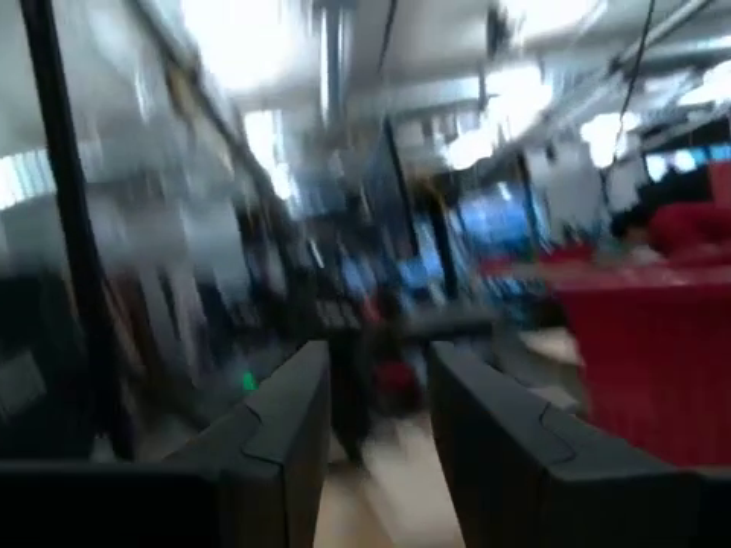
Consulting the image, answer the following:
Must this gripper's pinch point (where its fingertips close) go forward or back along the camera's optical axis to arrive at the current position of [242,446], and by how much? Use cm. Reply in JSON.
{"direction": "back", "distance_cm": 4.7}

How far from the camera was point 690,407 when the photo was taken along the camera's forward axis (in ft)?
1.41

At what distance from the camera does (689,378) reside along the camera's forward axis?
42.2 centimetres

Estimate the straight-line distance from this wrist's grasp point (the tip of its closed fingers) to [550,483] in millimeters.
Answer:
53

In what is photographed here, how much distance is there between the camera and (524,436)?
0.07m

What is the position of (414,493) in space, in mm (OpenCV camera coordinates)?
(55, 249, 567)

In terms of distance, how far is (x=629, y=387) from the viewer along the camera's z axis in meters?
0.50

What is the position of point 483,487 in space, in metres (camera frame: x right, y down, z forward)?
(0.018, 0.034, 0.080)

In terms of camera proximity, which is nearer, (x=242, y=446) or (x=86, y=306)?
(x=242, y=446)

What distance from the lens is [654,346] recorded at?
1.478 ft

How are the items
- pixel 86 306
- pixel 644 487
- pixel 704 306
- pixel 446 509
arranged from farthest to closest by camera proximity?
pixel 86 306 → pixel 446 509 → pixel 704 306 → pixel 644 487

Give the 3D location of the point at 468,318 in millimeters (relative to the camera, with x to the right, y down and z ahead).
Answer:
(252, 111, 1255)

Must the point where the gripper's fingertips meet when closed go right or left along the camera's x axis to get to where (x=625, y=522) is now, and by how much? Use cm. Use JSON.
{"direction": "right", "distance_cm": 2.0}

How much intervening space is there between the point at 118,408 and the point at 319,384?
75.6 centimetres

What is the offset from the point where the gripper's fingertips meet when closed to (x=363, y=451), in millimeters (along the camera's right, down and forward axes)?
(-8, 250, 649)

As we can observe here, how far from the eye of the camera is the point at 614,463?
0.199 feet

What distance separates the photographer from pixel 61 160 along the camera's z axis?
652 millimetres

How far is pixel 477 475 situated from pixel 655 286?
0.40 m

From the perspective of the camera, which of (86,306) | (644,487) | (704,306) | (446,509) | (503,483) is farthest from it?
(86,306)

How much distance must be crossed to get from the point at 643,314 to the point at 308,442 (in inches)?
17.64

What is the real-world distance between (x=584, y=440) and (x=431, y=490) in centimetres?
55.3

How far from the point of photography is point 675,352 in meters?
0.43

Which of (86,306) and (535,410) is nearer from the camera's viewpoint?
(535,410)

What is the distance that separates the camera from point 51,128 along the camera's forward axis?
0.65 meters

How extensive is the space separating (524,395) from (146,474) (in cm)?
6.2
